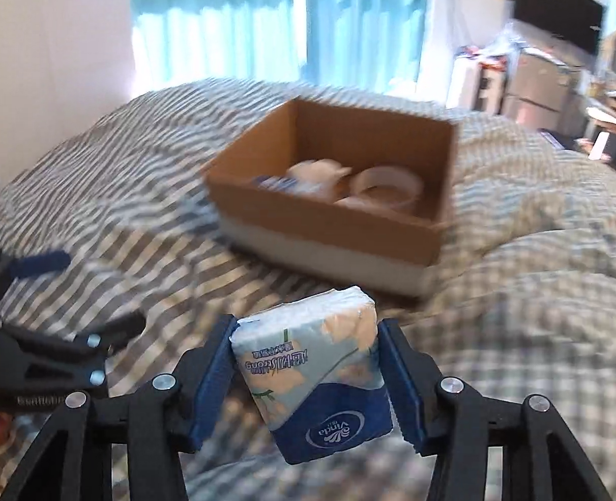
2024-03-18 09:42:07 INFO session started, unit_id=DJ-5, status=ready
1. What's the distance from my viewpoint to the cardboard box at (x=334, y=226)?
24.7 cm.
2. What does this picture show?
It shows a dark gripper holding a blue and floral packet over a checked bed cover, with an open cardboard box behind it, part of another gripper at the left and bright curtains in the background.
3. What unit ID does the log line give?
The unit ID is DJ-5.
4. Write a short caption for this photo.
A gripper holds a Vinda tissue pack above a rumpled checked bed cover.
